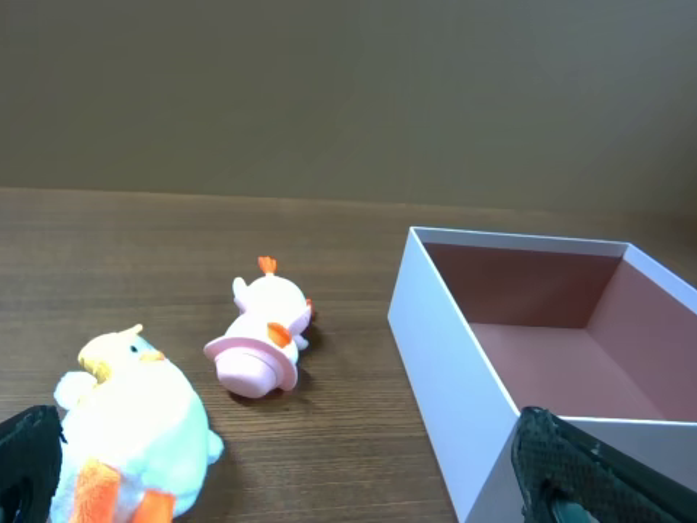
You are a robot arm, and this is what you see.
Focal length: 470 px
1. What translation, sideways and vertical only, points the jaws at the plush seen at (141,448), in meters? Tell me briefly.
Approximately 0.066 m to the left and 0.094 m down.
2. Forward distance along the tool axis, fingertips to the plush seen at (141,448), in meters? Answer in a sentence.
That'd be 0.081 m.
